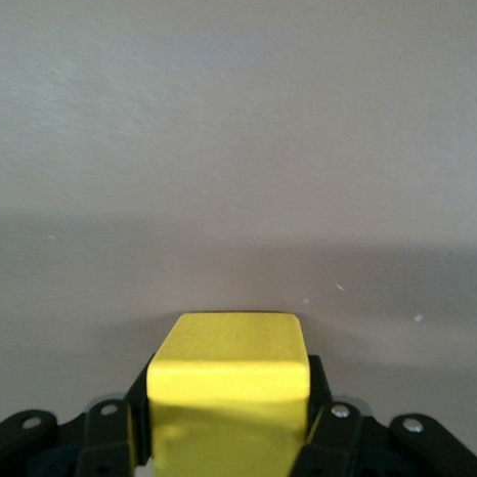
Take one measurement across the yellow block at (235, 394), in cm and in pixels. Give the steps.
Physical size ≈ 4.9 cm
Edge pixels: (148, 394), (308, 394)
Size in the image = 308 - 148 = 160 px
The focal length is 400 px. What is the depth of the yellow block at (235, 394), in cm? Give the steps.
Distance = focal length * physical size / size in the image = 400 * 4.9 / 160 = 12.3 cm
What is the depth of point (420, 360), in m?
0.173
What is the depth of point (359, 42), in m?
0.156
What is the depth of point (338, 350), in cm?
17.3
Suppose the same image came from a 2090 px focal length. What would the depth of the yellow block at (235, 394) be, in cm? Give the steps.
Distance = focal length * physical size / size in the image = 2090 * 4.9 / 160 = 64.0 cm
